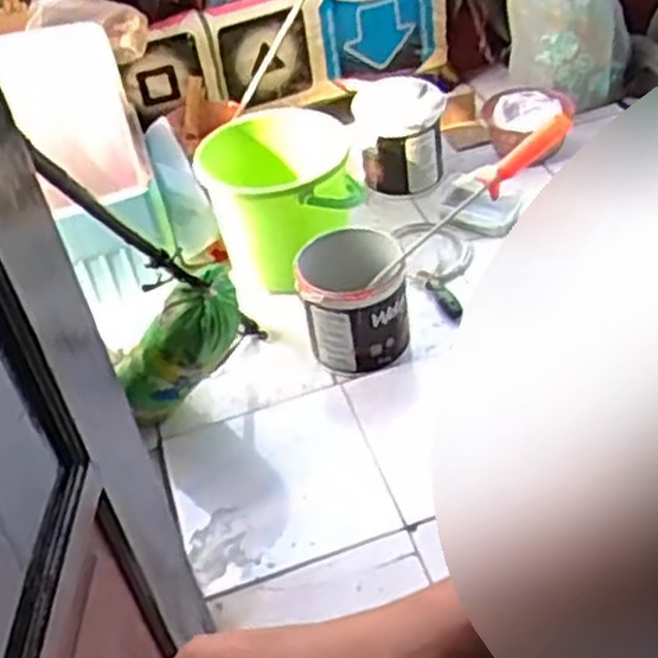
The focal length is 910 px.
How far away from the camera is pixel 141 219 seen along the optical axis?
4.963 ft

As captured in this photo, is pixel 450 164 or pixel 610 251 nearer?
pixel 610 251

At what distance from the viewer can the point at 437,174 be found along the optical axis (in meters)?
1.847

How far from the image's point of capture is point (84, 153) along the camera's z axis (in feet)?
4.959

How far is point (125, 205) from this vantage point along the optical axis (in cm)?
149.4

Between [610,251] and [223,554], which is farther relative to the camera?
[610,251]

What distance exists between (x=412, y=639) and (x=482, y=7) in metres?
1.881

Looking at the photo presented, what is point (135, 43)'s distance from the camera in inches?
66.49

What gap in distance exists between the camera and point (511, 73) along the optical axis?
2.060 m

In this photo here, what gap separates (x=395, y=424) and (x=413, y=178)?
1.924ft

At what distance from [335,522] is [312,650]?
983 millimetres

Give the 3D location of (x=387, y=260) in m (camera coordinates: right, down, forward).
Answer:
(0.095, -0.111, 1.477)

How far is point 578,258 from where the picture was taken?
1677 millimetres

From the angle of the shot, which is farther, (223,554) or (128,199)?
(128,199)

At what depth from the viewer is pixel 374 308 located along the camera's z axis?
138.4cm

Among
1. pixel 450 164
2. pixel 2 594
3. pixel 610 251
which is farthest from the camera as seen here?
pixel 450 164

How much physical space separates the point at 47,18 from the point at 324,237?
2.254 feet

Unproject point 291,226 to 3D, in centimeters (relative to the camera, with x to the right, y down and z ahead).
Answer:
(-6.1, -16.8, 148.4)

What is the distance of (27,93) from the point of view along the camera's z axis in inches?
57.49

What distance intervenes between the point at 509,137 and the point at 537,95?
0.119 m

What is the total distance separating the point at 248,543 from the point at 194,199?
746mm

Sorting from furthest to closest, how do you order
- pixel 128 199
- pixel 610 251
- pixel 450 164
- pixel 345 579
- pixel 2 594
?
1. pixel 450 164
2. pixel 610 251
3. pixel 128 199
4. pixel 345 579
5. pixel 2 594

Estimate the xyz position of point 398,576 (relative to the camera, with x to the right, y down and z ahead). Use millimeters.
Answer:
(91, 322, 1197)
